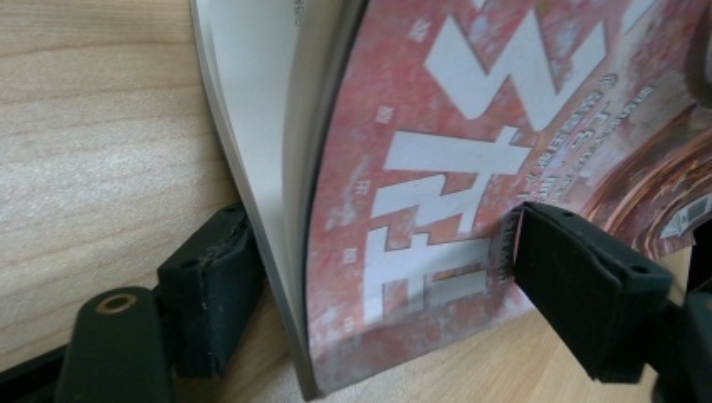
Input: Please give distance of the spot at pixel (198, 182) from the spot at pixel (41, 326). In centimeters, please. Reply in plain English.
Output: A string stretched from the spot at pixel (198, 182) to the spot at pixel (41, 326) would measure 4.6 centimeters.
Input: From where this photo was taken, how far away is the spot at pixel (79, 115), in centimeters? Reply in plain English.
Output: Along the camera's viewing axis, the spot at pixel (79, 115) is 9.0 centimeters out.
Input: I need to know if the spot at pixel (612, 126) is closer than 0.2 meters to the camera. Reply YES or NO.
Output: YES
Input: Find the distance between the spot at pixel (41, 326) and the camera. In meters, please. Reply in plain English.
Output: Looking through the camera, the spot at pixel (41, 326) is about 0.073 meters away.
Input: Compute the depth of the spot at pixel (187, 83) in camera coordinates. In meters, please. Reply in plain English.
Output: The z-distance from the camera to the spot at pixel (187, 83) is 0.109 meters.
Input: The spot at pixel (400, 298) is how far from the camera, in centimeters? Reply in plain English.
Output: The spot at pixel (400, 298) sits 7.9 centimeters from the camera.
